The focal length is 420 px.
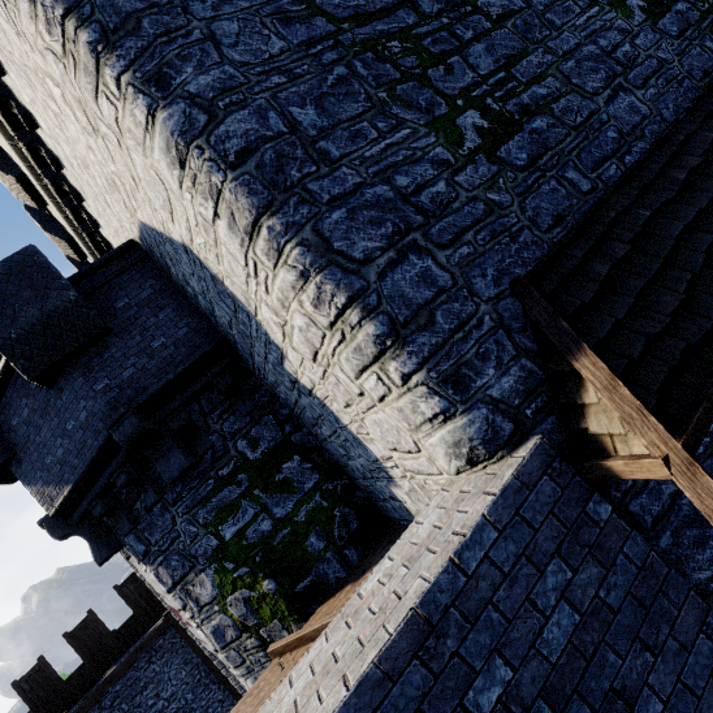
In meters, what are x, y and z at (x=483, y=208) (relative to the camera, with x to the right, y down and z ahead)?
(1.16, -1.36, 3.82)

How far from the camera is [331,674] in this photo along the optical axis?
9.02 feet

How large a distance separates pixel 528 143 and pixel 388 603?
4316 millimetres

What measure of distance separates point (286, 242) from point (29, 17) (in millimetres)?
3431

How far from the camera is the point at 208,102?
3.50 metres

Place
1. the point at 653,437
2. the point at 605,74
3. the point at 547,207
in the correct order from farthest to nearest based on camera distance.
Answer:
the point at 605,74 > the point at 547,207 > the point at 653,437

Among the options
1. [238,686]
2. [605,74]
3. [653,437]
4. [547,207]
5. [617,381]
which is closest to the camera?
[653,437]

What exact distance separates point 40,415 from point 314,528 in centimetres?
521

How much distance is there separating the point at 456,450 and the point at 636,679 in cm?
182

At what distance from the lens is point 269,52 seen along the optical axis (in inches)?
148

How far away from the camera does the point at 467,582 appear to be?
2.76 meters

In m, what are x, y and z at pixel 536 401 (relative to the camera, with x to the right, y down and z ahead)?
(1.44, 0.35, 3.38)

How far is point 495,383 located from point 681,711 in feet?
7.92

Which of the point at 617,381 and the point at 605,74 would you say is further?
the point at 605,74

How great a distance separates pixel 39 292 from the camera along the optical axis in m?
6.39

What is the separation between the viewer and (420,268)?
348 centimetres

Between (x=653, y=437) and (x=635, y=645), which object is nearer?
(x=653, y=437)

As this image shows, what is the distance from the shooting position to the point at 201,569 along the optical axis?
760cm

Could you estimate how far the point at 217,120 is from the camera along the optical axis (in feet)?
11.4

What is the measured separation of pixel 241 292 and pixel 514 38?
416cm

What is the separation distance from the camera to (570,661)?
9.11ft

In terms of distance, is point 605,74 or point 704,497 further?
point 605,74

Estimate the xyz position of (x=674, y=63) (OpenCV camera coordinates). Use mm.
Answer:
(3905, -3616, 5144)
